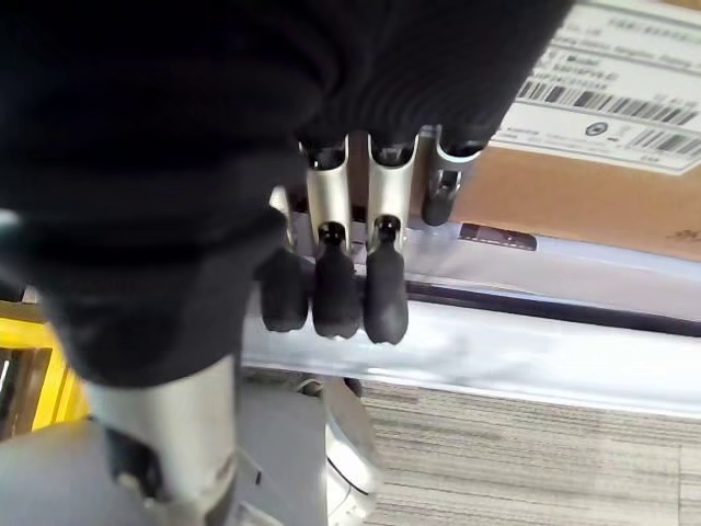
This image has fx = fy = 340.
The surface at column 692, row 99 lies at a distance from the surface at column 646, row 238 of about 6.4 cm.
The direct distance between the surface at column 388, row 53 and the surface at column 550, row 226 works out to 12.0 cm.
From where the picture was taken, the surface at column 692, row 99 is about 10.0 cm away.
